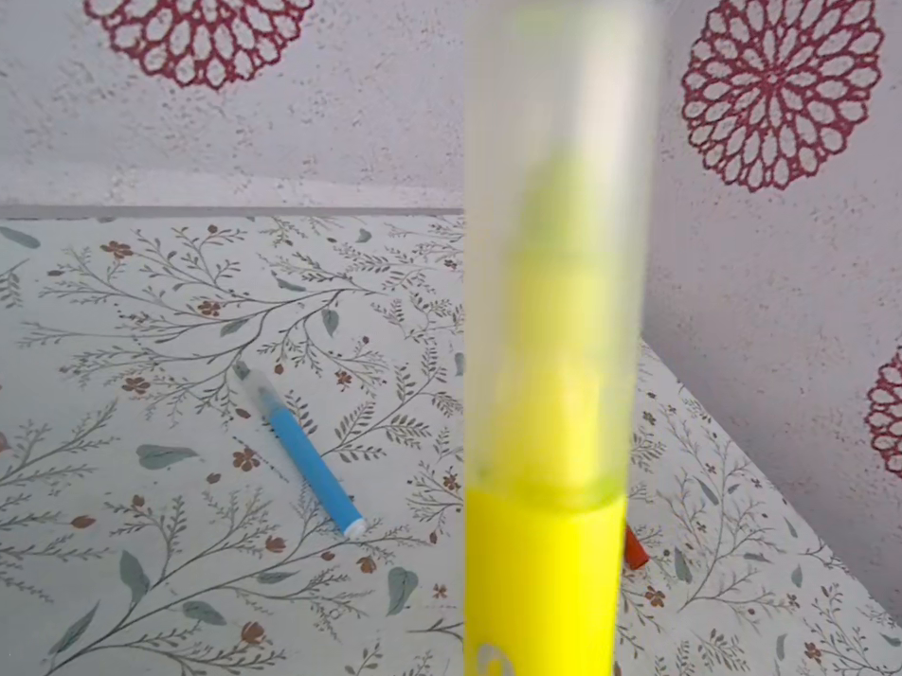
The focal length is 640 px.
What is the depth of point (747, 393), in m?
0.754
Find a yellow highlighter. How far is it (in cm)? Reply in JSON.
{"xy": [568, 44], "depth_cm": 4.4}
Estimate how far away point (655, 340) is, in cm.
82.0
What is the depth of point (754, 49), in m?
0.677
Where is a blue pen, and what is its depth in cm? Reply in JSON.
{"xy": [259, 392], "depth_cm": 44.2}
